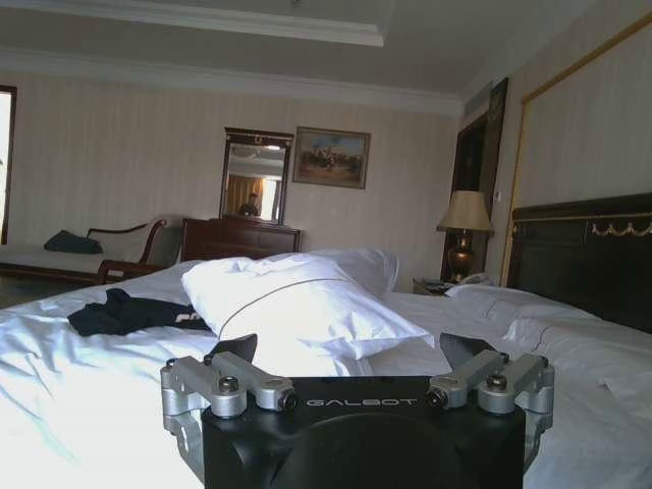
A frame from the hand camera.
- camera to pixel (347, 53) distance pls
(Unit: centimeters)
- 342 cm
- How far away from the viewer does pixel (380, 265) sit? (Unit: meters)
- 2.09 m
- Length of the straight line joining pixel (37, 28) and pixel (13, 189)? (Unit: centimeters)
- 166 cm
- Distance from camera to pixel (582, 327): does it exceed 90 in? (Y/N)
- N
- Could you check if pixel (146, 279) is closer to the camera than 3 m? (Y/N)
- Y
